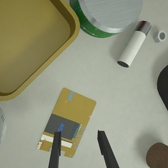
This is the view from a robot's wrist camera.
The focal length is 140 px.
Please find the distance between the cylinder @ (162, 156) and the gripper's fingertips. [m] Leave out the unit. 0.152
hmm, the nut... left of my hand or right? right
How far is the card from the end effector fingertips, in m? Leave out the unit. 0.038
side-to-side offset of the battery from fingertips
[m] right: 0.076
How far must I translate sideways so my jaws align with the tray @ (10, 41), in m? left: 0.077
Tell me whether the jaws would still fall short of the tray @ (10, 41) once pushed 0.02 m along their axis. yes
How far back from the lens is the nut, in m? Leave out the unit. 0.218
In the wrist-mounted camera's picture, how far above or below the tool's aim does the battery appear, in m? up: 0.088
